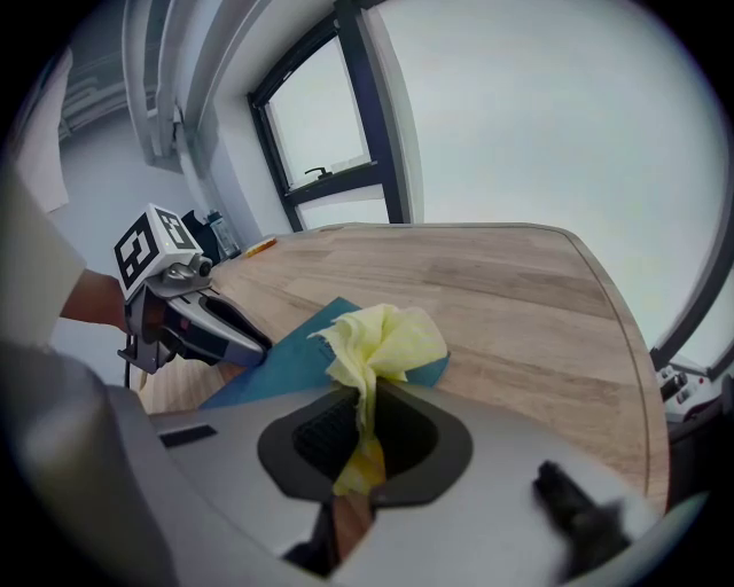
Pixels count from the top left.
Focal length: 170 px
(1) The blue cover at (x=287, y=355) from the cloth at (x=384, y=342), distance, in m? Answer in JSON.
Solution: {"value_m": 0.110}
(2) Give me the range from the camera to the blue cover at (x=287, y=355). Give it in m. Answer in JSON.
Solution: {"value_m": 0.158}
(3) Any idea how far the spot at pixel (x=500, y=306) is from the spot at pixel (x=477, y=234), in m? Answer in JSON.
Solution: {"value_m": 0.209}
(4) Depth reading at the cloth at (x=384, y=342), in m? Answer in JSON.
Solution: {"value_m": 0.108}
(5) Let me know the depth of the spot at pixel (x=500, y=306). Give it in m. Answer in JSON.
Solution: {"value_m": 0.154}
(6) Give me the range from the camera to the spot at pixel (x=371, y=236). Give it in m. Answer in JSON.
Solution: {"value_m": 0.410}
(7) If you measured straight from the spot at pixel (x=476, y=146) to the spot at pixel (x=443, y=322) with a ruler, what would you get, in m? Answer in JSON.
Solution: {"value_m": 0.745}
